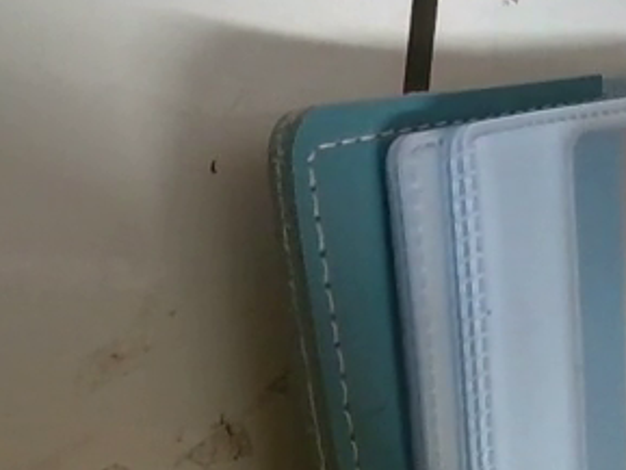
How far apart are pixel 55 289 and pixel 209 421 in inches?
0.80

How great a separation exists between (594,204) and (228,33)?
0.045m

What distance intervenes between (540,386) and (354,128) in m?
0.037

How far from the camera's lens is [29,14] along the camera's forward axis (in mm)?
75

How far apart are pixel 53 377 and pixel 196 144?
25mm

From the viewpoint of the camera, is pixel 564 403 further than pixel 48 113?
Yes

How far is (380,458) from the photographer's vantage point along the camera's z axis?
0.269ft

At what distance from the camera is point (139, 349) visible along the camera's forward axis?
8.1cm

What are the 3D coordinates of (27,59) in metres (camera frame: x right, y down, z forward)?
(-0.024, -0.014, 0.074)

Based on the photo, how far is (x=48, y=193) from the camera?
76mm

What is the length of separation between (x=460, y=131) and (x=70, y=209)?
3.7 centimetres

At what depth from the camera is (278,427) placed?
3.54 inches

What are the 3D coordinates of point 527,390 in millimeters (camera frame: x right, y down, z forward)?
(24, 17, 92)

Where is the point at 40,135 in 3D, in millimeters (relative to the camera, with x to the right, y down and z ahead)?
(-23, -8, 75)

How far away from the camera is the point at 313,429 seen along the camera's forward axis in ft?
0.271

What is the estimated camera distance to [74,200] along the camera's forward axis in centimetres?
7.7

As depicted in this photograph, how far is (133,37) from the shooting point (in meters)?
0.080

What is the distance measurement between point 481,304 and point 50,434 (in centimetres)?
4.3

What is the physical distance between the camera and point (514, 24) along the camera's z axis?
0.109 meters
